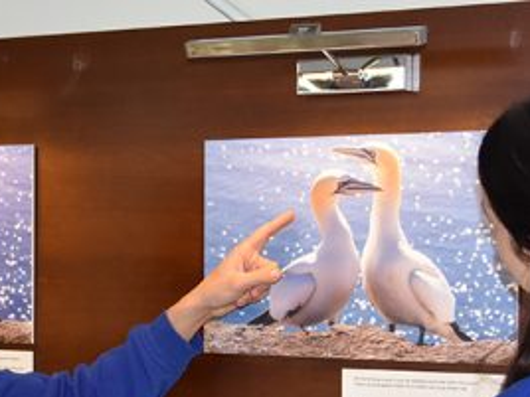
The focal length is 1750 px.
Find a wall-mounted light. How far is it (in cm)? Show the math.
Location: (333, 66)
Edges: (186, 46), (418, 64)
Apparent span = sqrt((418 - 186)**2 + (64 - 46)**2) = 233 px
Actual span ~ 40.0 cm
Distance = focal length * actual span / apparent span = 1750 * 40.0 / 233 = 300.4 cm
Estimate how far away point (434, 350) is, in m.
3.036
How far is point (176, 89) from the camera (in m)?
3.203
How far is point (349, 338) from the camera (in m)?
3.105
